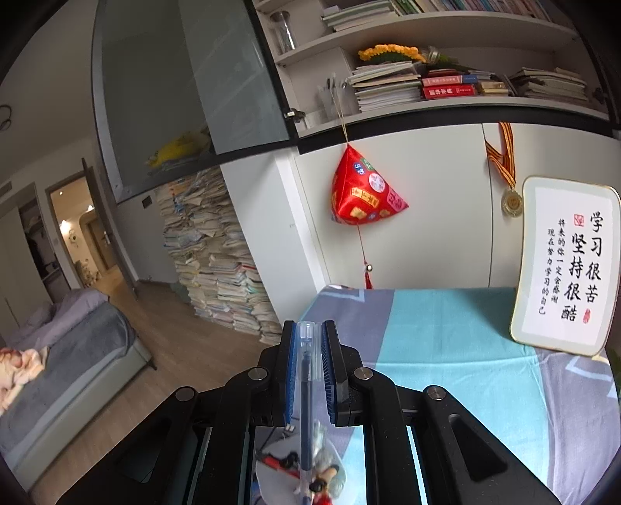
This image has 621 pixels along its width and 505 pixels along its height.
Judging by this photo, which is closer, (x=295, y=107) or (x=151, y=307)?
(x=295, y=107)

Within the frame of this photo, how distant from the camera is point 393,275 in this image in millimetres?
675

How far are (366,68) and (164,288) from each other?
2783mm

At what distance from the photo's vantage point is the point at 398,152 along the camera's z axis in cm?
50.2

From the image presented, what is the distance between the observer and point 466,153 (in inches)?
16.62

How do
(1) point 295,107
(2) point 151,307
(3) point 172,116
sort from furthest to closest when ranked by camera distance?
(2) point 151,307 > (1) point 295,107 > (3) point 172,116

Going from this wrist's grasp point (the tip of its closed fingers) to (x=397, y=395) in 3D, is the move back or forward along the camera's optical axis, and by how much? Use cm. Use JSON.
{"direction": "back", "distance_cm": 6.6}

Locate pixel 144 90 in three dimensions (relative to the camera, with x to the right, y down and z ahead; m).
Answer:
(-0.319, -0.340, 0.287)

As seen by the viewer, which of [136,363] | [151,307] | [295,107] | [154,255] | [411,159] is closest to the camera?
[411,159]

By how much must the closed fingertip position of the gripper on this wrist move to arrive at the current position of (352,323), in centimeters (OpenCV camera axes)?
(7.6, 6.6, 28.3)

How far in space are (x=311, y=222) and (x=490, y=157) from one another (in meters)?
0.538

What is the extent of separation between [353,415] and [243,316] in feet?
4.221

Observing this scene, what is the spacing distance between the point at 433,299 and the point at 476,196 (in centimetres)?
29.4

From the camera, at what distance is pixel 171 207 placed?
114.6 cm

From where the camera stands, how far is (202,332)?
143.6 cm

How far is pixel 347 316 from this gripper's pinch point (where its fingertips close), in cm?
31.9

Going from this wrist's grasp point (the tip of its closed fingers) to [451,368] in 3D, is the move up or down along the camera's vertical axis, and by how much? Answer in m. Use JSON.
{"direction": "down", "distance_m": 0.103}

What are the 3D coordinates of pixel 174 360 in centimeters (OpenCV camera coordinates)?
(-82.3, 58.1, 122.6)

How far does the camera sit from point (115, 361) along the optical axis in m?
0.938

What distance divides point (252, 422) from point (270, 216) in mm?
691

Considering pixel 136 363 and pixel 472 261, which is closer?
pixel 472 261

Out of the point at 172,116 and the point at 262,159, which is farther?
the point at 262,159

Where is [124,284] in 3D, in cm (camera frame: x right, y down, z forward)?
(-316.0, 31.6, 322.3)

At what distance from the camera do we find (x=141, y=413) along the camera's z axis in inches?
33.34

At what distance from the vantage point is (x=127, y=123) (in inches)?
10.85

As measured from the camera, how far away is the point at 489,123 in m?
0.356

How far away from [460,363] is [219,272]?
1147mm
